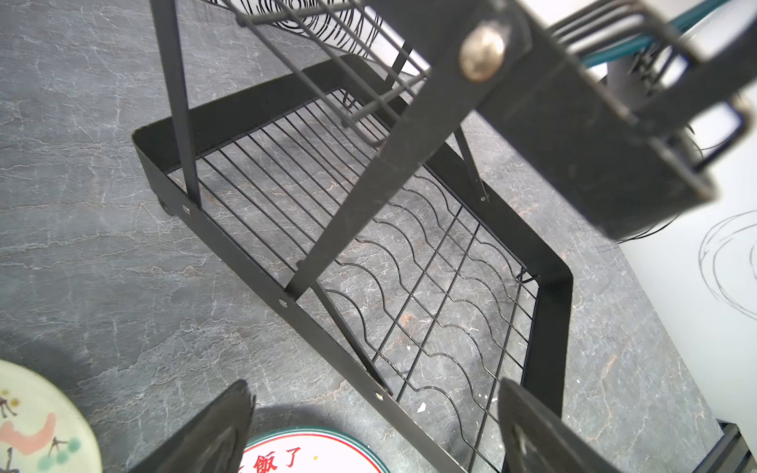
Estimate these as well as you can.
Q: What's the range from the camera to the dish rack at [547, 312] in meters?
A: 0.344 m
Q: Lateral shift needed to align the end effector with the dish rack at [547, 312] in meters?
A: right by 0.224 m
